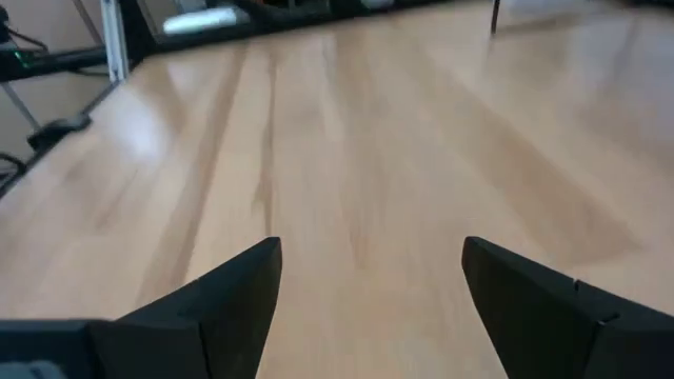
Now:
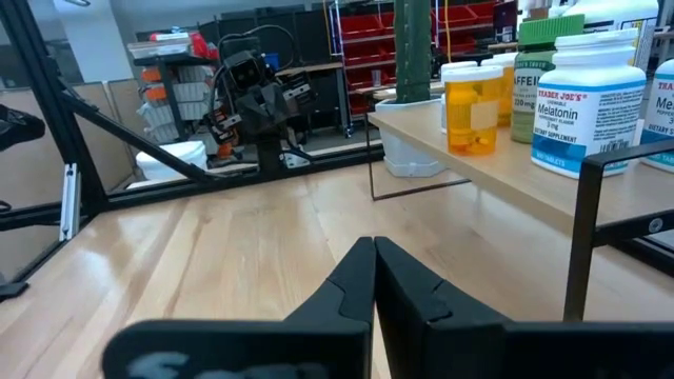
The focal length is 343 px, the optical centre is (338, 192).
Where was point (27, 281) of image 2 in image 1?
[90, 115]
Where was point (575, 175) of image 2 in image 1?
out of view
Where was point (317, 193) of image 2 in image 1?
[410, 32]
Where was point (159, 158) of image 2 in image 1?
out of view
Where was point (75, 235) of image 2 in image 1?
[126, 77]
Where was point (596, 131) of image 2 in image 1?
out of view
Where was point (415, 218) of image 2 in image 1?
[561, 53]
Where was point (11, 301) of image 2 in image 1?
[76, 134]
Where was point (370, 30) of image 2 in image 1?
out of view
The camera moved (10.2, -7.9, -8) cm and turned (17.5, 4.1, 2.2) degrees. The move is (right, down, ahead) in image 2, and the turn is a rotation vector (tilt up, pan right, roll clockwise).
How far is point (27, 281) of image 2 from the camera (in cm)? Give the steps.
In image 1: (90, 115)
Lens distortion: small
With the camera's turn undone = (90, 115) rotated by (-17.5, -4.1, -2.2) degrees = (55, 230)
Disparity in y = 230 - 281 = -51 px
Pixels from centre = 230 - 192 = 38 px
Depth = (focal length * move down - pixels from centre * move ahead) / disparity = (343 * (-7.9) - 38 * (-8)) / (-51) = (-2709.7 - (-304)) / (-51) = -2405.7 / (-51) = 47.2 cm
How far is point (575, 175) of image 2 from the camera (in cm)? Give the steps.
In image 1: out of view, so can't triangulate
Estimated depth ≈ 19.8 cm
